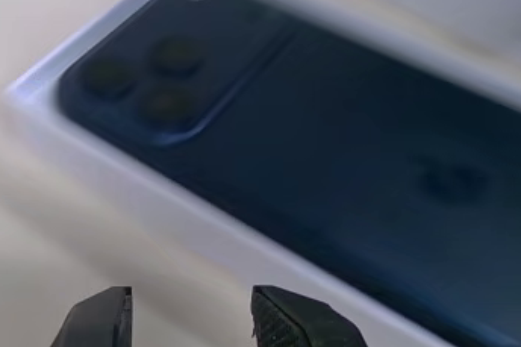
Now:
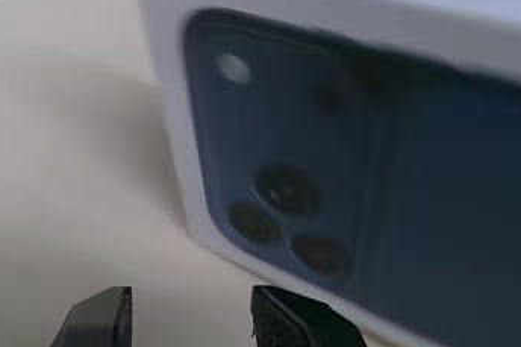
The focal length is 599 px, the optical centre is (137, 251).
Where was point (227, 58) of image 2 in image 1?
moved
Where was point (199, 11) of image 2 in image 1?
moved
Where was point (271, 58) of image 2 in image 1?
moved
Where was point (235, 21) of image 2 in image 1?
moved
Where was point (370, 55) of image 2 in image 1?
moved
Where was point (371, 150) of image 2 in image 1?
moved
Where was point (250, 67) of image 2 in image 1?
moved
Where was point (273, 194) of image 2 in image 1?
moved
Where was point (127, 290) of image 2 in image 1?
on the gripper
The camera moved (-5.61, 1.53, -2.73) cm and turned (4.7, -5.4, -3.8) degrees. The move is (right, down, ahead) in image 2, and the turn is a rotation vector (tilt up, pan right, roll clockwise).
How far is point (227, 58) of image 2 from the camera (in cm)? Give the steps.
In image 1: it moved, so can't triangulate
Depth by eye ≈ 10.7 cm
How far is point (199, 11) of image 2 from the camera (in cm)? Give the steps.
In image 1: it moved, so can't triangulate
Depth by eye ≈ 10.4 cm
